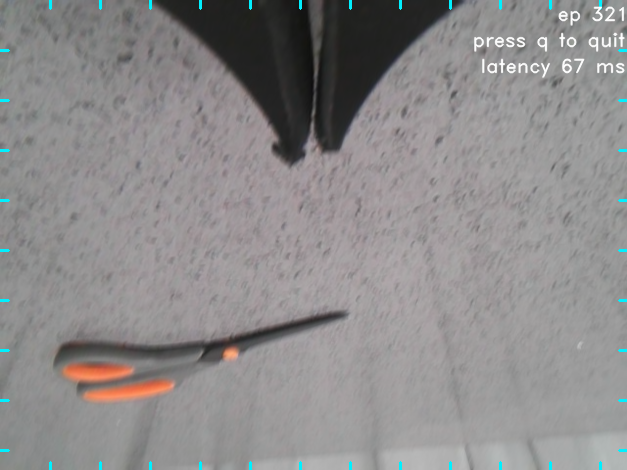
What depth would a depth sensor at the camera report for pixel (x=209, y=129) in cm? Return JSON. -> {"estimate_cm": 17.2}
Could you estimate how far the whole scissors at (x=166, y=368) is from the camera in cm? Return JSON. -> {"estimate_cm": 31.9}
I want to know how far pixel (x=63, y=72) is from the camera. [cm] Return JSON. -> {"estimate_cm": 15.1}
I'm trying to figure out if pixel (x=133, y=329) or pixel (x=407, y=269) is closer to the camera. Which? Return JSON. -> {"estimate": "pixel (x=407, y=269)"}
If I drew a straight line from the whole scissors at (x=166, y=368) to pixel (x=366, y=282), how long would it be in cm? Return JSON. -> {"estimate_cm": 15.1}
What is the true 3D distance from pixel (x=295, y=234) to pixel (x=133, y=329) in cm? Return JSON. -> {"estimate_cm": 13.3}
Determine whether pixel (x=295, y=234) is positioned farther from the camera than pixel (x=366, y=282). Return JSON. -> {"estimate": false}
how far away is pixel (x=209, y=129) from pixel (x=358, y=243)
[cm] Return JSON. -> {"estimate_cm": 9.2}
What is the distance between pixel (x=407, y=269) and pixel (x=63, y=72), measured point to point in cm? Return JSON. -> {"estimate_cm": 17.5}
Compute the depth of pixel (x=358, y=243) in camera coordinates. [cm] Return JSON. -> {"estimate_cm": 23.2}
